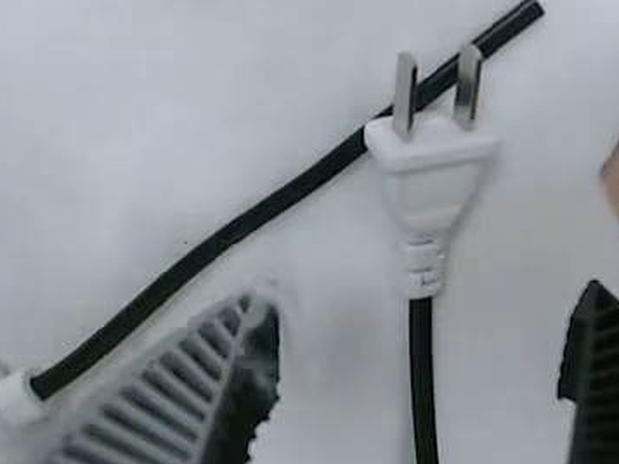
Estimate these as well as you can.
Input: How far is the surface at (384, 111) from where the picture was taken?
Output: ~15.2cm.
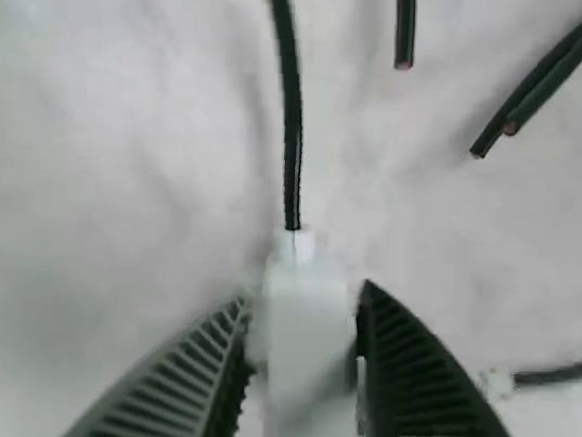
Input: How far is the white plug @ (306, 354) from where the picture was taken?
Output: ~10.6cm.
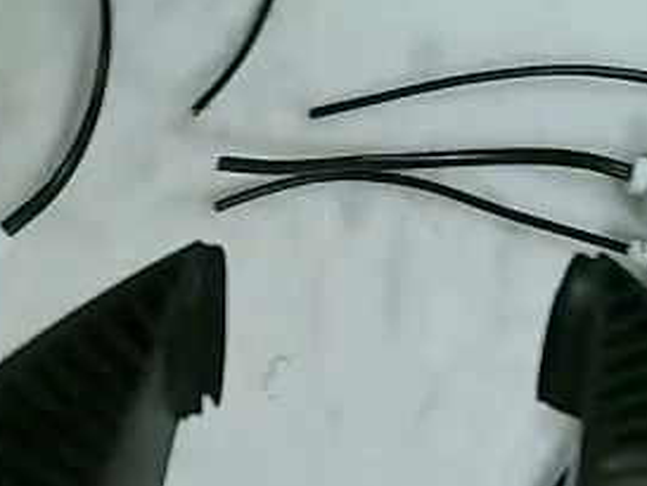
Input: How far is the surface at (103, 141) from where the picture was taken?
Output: ~33.7cm.
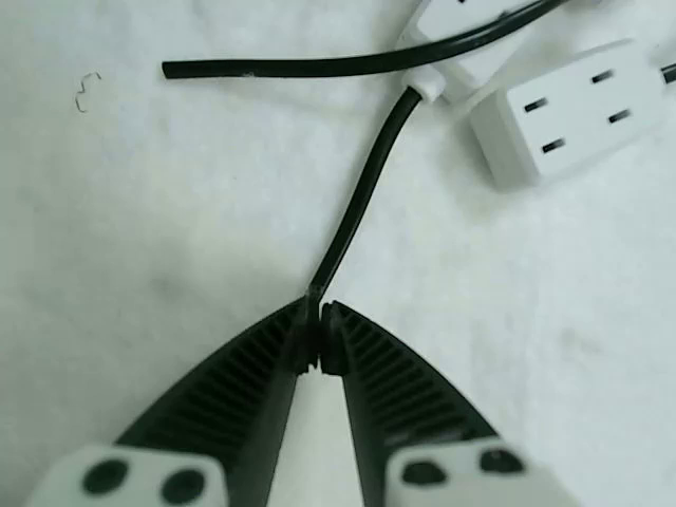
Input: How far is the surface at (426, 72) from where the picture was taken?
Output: ~13.4cm.
